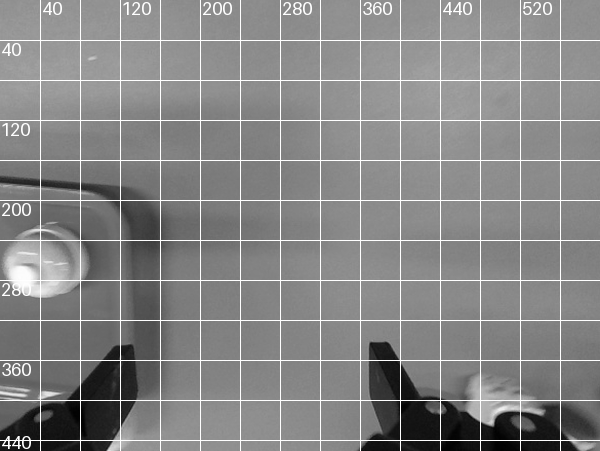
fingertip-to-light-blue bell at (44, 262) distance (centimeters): 25.1
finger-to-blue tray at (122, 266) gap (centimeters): 20.6
